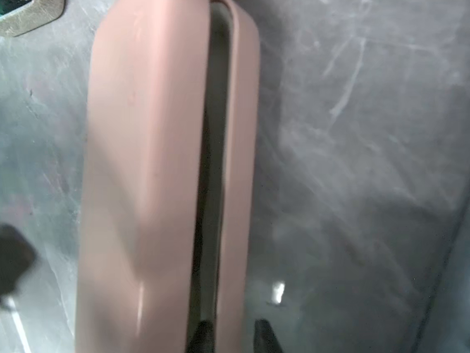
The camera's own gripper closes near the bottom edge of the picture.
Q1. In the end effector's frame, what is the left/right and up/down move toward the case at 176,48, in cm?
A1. In gripper coordinates, pointing the fingers straight at the case at 176,48 calls for a shift of 1.3 cm left and 8.4 cm up.

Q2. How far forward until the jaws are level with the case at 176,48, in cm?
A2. About 2.0 cm, forward only.

